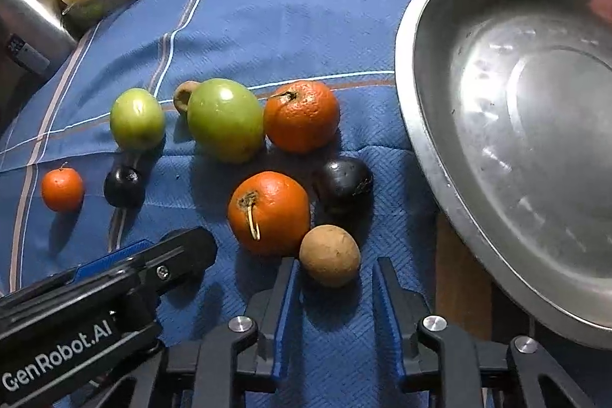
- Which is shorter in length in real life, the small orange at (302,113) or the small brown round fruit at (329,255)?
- The small brown round fruit.
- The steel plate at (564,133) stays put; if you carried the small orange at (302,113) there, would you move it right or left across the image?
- Right.
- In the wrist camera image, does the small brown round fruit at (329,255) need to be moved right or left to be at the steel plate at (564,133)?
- Right.
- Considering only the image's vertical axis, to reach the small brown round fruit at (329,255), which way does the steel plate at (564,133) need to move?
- Down.
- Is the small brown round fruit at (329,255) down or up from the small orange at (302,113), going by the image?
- Down.
